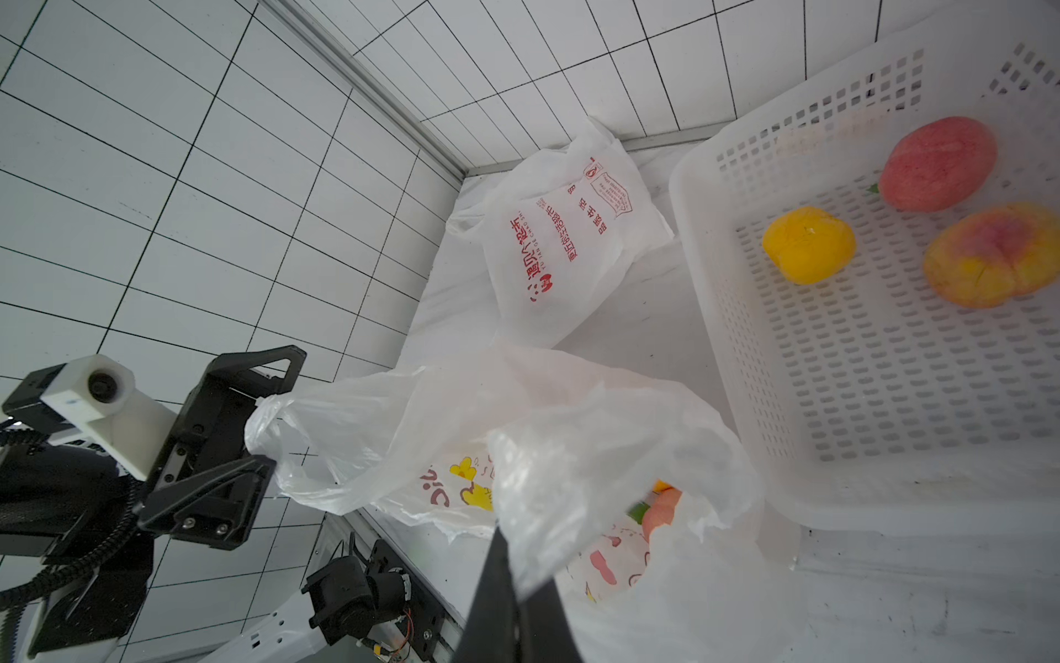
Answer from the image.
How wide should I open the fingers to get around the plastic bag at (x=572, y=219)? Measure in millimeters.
Close to 288mm.
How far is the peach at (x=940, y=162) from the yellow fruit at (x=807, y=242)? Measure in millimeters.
Roughly 99mm.
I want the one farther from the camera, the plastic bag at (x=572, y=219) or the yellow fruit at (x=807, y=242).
That would be the plastic bag.
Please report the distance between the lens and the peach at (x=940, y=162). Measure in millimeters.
302mm from the camera.
